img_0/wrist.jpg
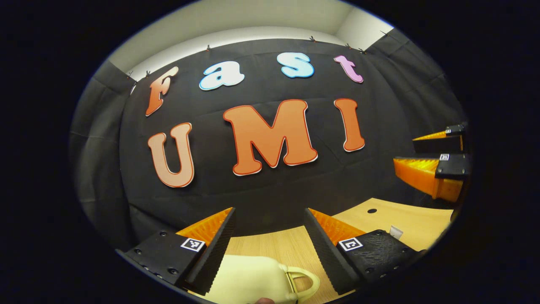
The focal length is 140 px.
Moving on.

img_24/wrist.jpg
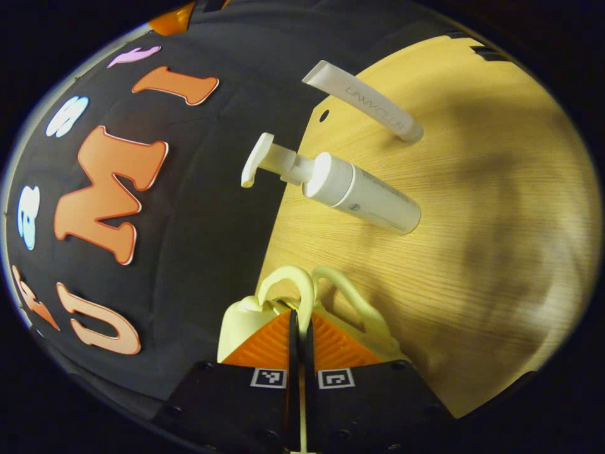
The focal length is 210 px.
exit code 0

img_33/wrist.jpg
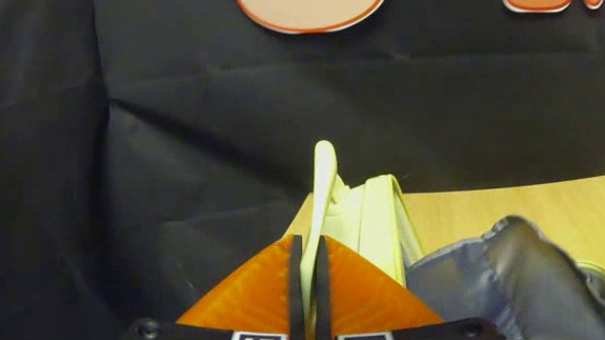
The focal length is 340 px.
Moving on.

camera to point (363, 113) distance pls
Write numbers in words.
Fifty-eight centimetres
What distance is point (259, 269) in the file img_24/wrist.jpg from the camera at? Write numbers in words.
Sixty-one centimetres
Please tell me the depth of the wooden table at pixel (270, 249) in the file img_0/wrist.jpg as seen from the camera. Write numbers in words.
Forty-six centimetres
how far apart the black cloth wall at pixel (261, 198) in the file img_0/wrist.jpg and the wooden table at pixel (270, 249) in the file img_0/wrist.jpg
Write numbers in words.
Twenty-eight centimetres
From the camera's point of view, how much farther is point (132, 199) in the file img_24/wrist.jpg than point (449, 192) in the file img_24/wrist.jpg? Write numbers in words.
Twenty-two centimetres
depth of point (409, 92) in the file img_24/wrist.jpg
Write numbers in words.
Twenty-four centimetres
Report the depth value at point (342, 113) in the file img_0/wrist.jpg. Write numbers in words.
Sixty centimetres
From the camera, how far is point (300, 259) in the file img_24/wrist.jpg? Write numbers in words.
Forty-three centimetres
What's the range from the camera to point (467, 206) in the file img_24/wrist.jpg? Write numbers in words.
Fifteen centimetres
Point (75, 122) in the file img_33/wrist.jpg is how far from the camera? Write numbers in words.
Fifty-nine centimetres
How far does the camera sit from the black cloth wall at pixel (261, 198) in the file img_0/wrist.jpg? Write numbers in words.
Fifty-eight centimetres
